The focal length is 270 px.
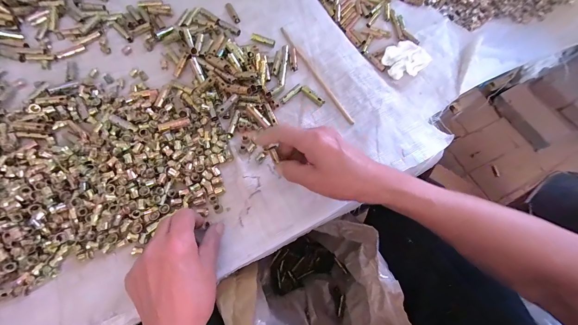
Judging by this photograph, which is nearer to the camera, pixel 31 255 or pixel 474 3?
pixel 31 255

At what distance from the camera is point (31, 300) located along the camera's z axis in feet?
0.959

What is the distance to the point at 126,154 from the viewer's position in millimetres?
340

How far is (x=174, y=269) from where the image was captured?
0.250 m

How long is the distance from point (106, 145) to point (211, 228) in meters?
0.179

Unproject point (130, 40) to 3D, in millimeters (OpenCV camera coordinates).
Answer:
(-263, -202, 449)

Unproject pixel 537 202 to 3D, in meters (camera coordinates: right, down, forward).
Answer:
(0.703, 0.113, 0.763)

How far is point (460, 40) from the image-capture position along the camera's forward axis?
0.451 m

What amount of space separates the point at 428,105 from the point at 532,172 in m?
0.861

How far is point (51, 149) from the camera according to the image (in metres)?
0.353

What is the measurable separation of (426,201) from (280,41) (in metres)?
0.340

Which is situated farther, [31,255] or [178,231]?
[31,255]

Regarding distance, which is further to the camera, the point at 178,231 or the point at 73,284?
the point at 73,284

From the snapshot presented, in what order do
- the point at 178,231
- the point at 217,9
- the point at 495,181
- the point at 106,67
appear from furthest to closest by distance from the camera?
1. the point at 495,181
2. the point at 217,9
3. the point at 106,67
4. the point at 178,231

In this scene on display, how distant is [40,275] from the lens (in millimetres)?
300

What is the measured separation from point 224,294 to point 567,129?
130.2cm

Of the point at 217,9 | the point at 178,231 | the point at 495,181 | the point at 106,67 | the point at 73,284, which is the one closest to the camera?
the point at 178,231

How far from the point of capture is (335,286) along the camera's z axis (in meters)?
0.566

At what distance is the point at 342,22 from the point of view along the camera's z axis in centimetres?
49.2

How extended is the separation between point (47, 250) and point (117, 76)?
0.260 meters

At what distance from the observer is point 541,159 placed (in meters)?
0.971

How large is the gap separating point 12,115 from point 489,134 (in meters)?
1.245

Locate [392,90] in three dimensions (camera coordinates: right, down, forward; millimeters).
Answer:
(164, -114, 426)
